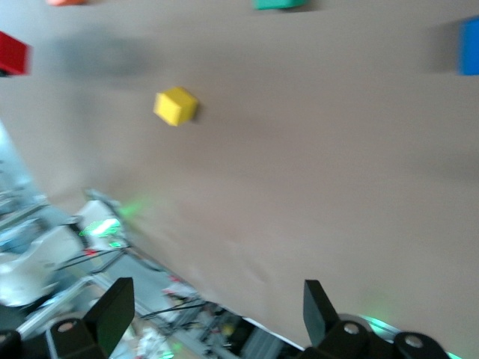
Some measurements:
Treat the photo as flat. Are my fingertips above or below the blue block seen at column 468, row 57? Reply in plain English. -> In the photo, the fingertips are below the blue block seen at column 468, row 57.
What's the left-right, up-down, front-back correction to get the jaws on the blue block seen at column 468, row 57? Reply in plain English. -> 22.9 centimeters to the right, 16.3 centimeters up and 12.9 centimeters forward to get there.
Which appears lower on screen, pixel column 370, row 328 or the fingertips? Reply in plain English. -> Pixel column 370, row 328 is lower in the photo.
